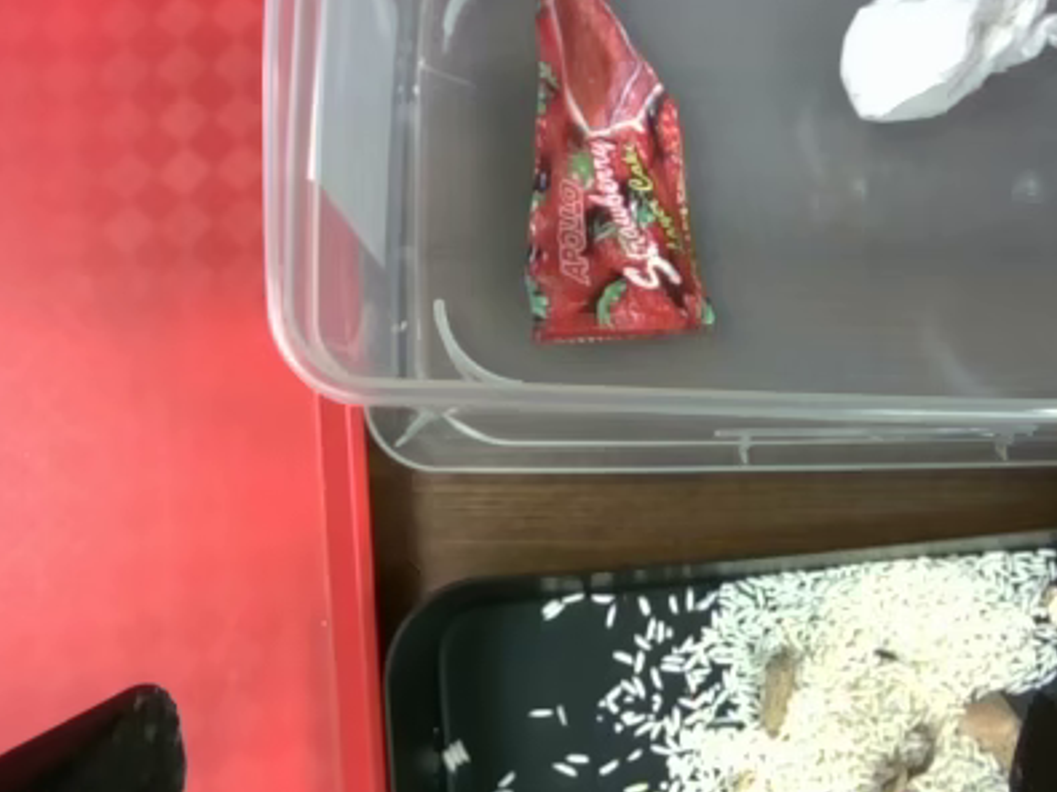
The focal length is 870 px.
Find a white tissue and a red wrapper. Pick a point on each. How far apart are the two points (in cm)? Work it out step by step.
White tissue: pixel (943, 41), depth ≈ 26.0 cm
Red wrapper: pixel (606, 175), depth ≈ 26.7 cm
Difference in the image plane ≈ 10.9 cm
Depth difference = 26.7 − 26.0 = 0.7 cm
Total distance = √(difference in the image plane² + depth difference²) = √(10.9² + 0.7²) = 10.9 cm
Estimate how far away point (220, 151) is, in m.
0.275
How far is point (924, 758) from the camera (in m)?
0.270
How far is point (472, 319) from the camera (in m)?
0.274
